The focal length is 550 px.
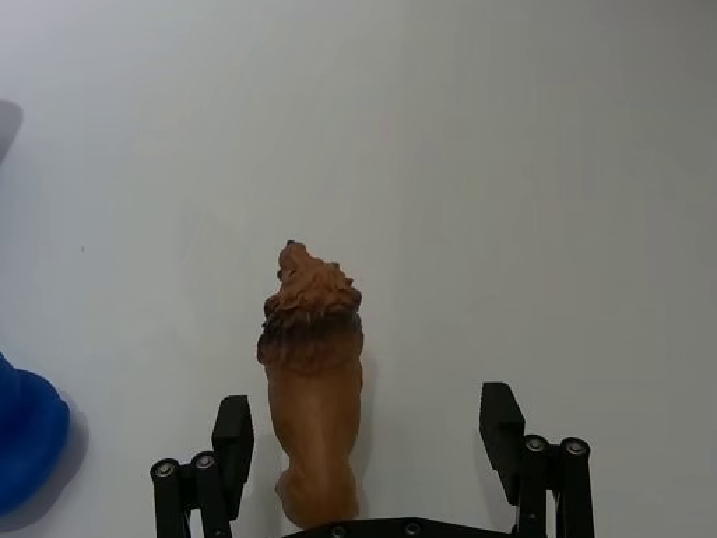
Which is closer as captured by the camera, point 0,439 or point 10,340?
point 0,439

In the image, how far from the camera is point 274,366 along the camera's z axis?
16.5 centimetres

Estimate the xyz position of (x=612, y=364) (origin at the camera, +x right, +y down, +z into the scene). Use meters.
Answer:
(0.114, 0.043, 0.245)

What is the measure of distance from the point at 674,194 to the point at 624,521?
0.624 feet

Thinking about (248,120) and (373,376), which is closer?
(373,376)

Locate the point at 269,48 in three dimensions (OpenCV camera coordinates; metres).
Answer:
(-0.053, -0.131, 0.325)

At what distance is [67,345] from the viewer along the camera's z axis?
21.6 cm

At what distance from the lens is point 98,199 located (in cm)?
25.5

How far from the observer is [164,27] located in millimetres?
323

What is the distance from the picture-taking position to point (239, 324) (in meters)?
0.23

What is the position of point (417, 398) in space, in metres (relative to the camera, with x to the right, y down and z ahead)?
(0.024, 0.053, 0.224)

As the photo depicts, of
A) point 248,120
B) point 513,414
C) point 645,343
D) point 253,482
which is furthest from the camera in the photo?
point 248,120

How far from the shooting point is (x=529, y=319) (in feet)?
0.83

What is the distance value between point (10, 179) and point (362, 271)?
17.1cm

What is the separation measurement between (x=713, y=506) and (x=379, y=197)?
0.635 ft

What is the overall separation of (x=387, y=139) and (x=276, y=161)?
6.4 cm

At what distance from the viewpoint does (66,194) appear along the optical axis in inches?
10.01

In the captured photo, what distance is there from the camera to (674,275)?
279 mm

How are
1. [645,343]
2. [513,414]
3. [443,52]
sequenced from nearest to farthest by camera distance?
[513,414], [645,343], [443,52]

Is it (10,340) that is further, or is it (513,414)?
(10,340)

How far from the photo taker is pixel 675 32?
40.0cm

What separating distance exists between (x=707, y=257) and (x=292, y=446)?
248 mm

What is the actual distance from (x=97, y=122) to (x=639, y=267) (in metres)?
0.29
